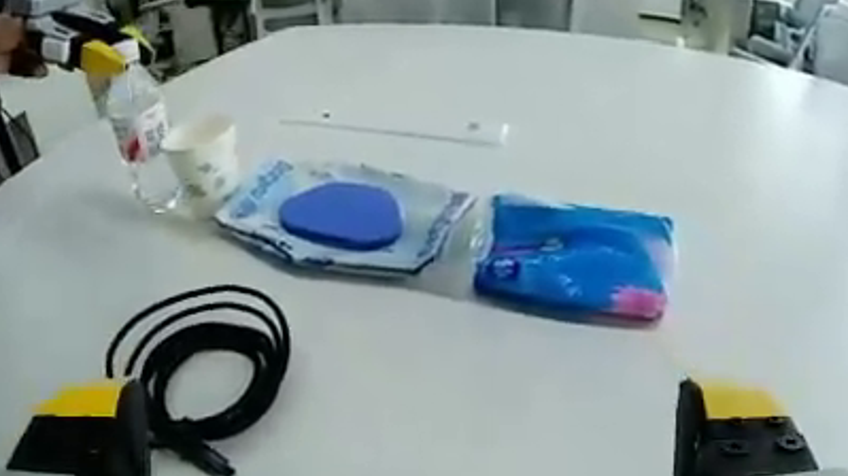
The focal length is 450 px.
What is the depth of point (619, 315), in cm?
27.6
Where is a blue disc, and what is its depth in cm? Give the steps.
Location: (347, 215)
Edge pixels: (279, 216), (400, 216)
Size in pixels = 400 - 279 = 121 px
True size ≈ 10.7 cm
Distance = focal length × true size / size in pixels = 450 × 10.7 / 121 = 39.8 cm
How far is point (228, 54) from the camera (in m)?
1.055
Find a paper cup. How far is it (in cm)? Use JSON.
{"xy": [200, 147], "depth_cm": 37.1}
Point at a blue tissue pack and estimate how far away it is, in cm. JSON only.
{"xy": [560, 258], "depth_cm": 28.6}
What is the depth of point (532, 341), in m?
0.270
